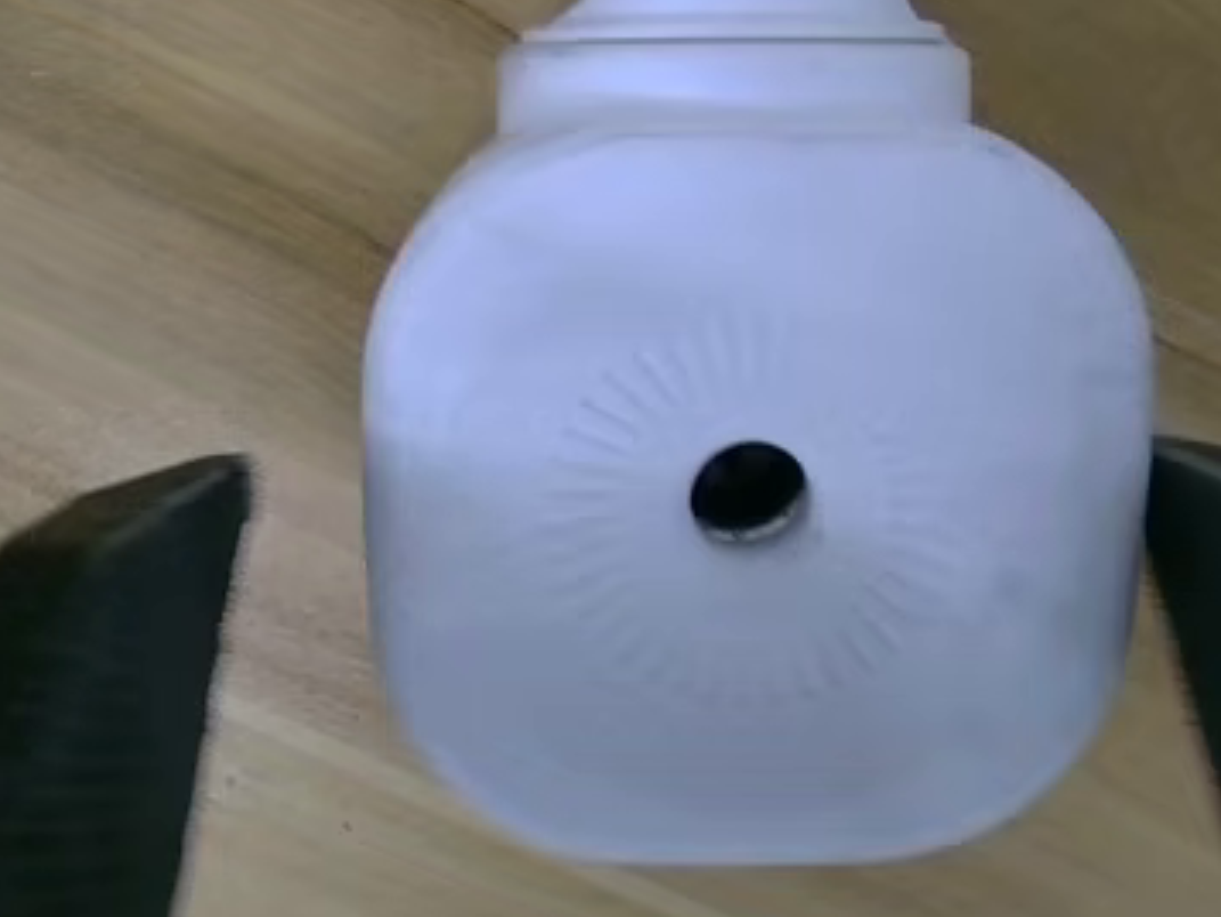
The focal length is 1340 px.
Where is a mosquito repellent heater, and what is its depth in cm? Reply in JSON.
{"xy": [757, 518], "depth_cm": 9.1}
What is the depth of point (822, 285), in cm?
8.5
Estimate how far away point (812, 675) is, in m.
0.090
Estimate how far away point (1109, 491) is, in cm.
9.0
